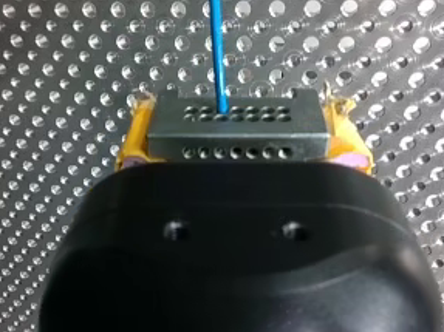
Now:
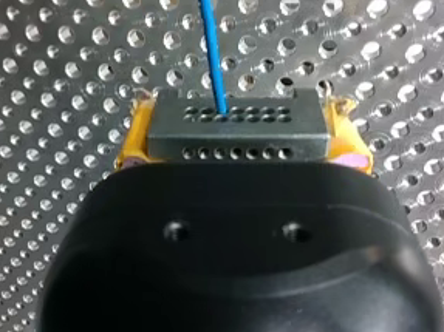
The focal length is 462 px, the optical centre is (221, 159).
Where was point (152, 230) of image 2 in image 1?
on the gripper
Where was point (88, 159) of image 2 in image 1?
hidden
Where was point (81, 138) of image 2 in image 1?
hidden
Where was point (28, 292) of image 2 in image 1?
hidden
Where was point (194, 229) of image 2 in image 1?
on the gripper
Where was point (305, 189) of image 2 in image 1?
on the gripper
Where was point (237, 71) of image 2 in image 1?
hidden
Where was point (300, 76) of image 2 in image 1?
hidden
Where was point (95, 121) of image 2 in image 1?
hidden
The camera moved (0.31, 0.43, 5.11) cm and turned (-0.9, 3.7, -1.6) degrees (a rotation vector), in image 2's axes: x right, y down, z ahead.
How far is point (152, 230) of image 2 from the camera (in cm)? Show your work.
Match in image 1: it moves with the camera, so can't triangulate
Depth: about 7.2 cm
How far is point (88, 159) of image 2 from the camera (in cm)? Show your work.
Match in image 1: hidden, so can't triangulate
Depth: about 29.6 cm
